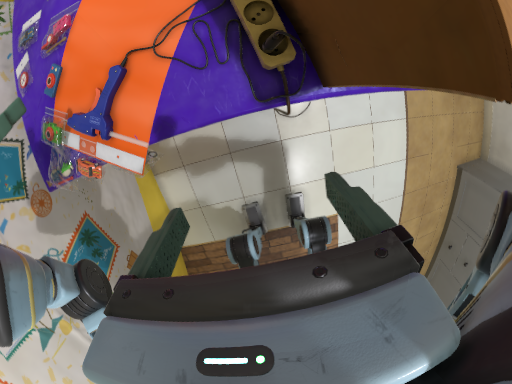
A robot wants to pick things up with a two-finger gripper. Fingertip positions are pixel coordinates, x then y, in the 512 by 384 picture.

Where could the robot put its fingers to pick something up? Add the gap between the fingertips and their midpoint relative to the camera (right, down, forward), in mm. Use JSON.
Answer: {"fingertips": [[45, 95], [65, 63]], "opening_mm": 86, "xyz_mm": [-375, -208, 206]}

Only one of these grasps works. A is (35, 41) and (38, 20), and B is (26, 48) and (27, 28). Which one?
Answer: B

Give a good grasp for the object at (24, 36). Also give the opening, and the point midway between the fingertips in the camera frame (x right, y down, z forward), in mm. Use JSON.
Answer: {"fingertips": [[27, 46], [28, 27]], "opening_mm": 53, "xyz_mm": [-494, -336, 139]}

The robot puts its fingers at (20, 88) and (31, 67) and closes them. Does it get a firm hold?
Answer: Yes

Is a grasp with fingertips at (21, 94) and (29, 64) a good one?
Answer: Yes

